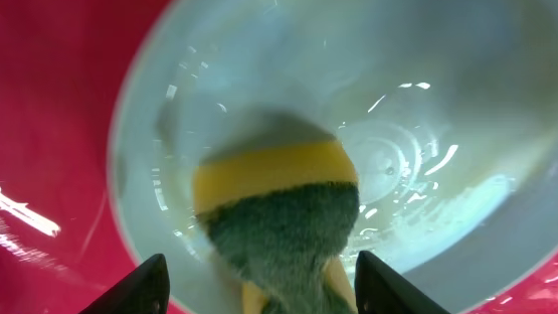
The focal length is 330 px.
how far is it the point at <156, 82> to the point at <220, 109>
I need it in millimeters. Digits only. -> 23
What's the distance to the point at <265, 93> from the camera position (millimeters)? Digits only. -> 114
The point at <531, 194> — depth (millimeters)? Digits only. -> 157
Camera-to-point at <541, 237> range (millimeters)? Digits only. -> 169
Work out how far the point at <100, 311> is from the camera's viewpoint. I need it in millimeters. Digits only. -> 61
